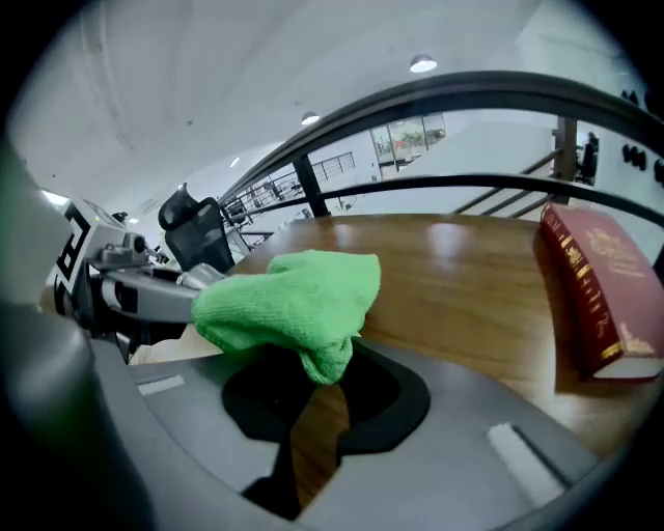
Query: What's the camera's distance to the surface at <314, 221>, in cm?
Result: 51.1
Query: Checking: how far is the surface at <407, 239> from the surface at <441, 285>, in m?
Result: 0.119
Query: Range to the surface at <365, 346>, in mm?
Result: 75
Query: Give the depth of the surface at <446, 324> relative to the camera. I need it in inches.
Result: 5.2
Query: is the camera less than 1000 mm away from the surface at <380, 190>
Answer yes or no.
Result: yes
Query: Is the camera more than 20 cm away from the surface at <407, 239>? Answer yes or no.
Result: yes
